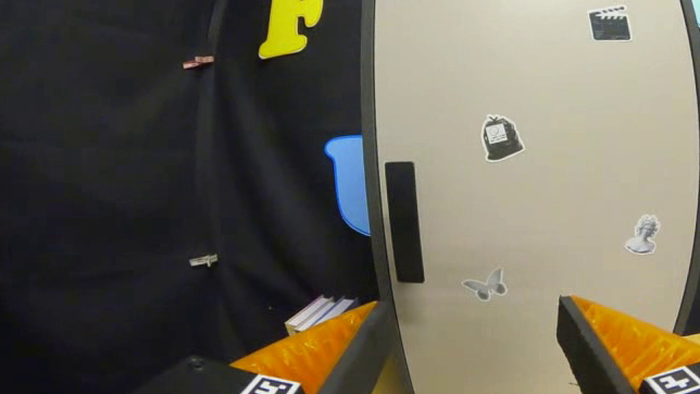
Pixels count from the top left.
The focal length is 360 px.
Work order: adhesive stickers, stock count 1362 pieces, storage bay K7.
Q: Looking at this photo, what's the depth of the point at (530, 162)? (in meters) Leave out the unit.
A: 0.314
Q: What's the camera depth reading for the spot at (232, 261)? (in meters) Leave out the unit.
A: 1.096
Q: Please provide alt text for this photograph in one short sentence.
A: A pale door decorated with grey stickers stands beside a black fabric backdrop.
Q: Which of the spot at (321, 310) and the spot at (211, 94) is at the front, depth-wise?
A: spot at (321, 310)
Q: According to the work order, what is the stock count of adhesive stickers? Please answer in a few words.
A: 1362 pieces
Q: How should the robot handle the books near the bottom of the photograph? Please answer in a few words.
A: Grip gently, without bending the covers.
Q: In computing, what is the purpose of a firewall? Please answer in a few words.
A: To filter network traffic
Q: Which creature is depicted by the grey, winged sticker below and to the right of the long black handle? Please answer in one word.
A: Butterfly
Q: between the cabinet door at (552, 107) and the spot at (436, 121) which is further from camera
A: spot at (436, 121)
